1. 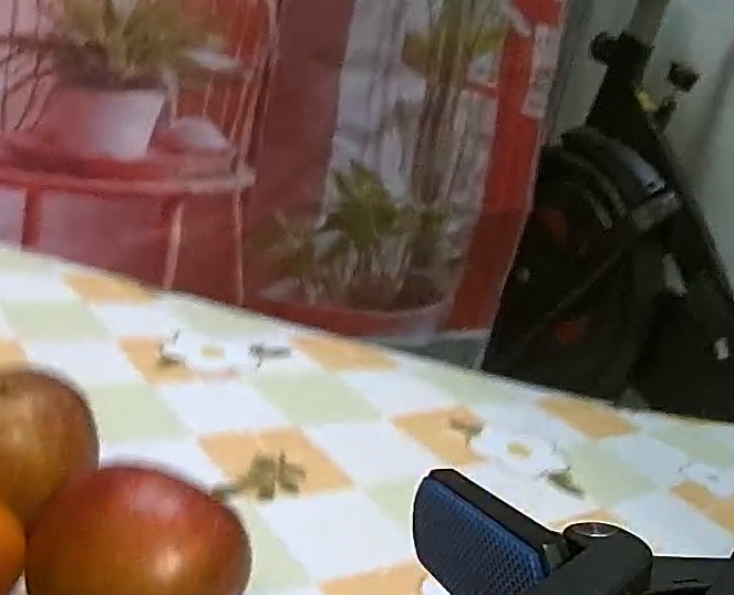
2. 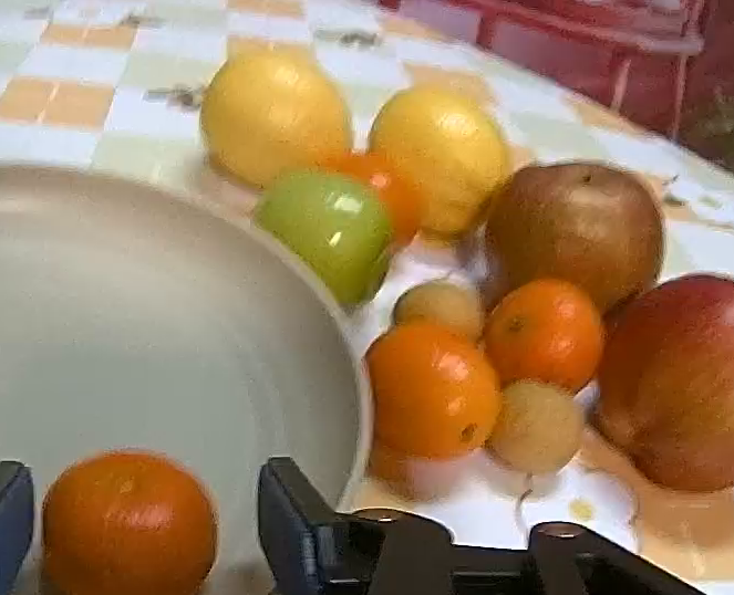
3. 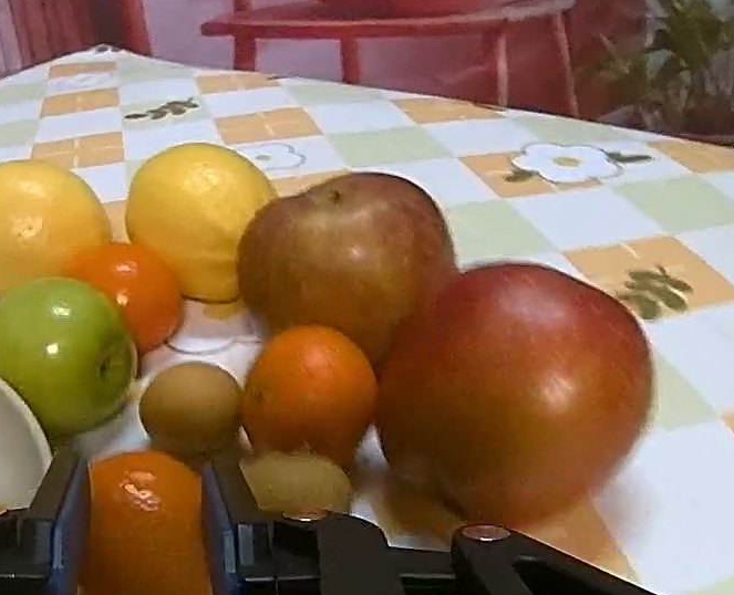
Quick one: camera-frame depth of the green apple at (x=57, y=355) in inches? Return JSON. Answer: {"estimate_in": 8.4}
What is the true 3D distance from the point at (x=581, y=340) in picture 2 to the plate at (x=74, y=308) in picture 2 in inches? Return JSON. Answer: {"estimate_in": 6.0}
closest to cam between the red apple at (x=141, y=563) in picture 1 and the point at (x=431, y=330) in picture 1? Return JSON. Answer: {"estimate": "red apple at (x=141, y=563) in picture 1"}
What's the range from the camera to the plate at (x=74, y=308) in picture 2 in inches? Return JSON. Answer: {"estimate_in": 9.3}
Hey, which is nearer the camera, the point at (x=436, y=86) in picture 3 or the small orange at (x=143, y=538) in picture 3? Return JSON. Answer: {"estimate": "small orange at (x=143, y=538) in picture 3"}
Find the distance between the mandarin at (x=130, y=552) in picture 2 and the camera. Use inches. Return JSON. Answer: {"estimate_in": 5.0}
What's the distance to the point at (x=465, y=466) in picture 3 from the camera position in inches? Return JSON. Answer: {"estimate_in": 7.0}
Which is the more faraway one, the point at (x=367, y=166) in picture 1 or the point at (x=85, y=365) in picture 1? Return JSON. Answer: {"estimate": "point at (x=367, y=166) in picture 1"}
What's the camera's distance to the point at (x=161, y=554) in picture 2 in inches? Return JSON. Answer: {"estimate_in": 5.1}
